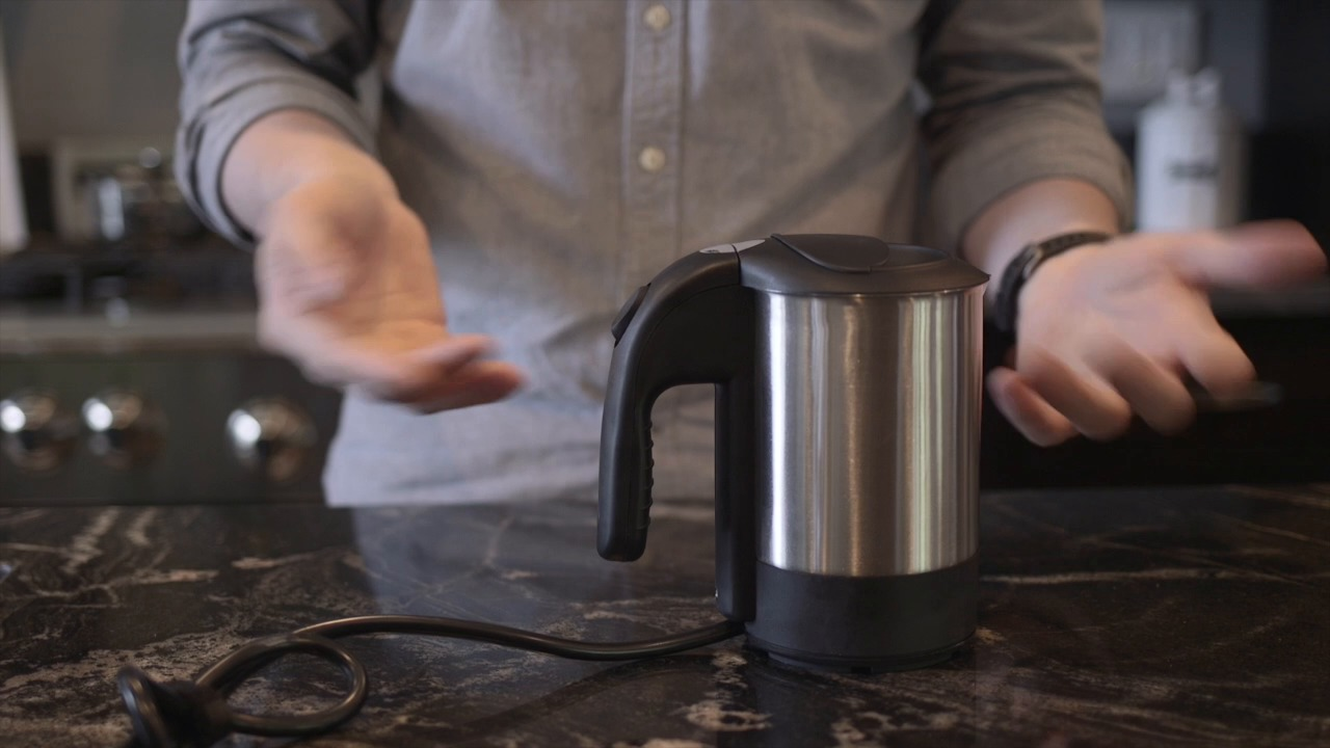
distance from the electric kettle at column 817, row 438 to the black plastic base of kettle at column 863, row 616 is roughly 71 mm
The Euclidean distance from the kettle lid at column 850, row 266 to the spot at pixel column 902, row 614 measures 134 mm.
In camera coordinates, the kettle lid has a depth of 714 mm.
The z-distance from the camera to the textured grip on handle is 729 mm.
The z-distance from the camera to the black plastic base of kettle at column 863, row 616 is 730 mm.
From the look of it, the spot at pixel column 1184, row 319 is 782 mm from the camera.
